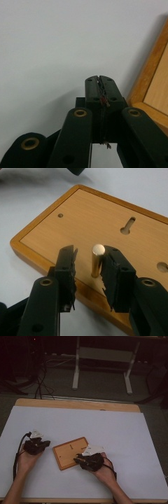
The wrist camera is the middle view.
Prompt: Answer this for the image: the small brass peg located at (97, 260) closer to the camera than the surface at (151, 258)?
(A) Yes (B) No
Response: A

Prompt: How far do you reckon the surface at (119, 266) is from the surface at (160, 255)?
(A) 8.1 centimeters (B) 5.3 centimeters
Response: A

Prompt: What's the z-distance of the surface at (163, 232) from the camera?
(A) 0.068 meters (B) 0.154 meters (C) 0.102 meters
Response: B

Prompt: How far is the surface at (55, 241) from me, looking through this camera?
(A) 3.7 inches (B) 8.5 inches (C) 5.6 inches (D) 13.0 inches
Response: C

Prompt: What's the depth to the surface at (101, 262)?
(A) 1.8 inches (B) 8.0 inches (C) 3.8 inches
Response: C

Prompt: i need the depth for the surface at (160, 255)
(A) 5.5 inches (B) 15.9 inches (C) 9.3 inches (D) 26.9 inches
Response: A

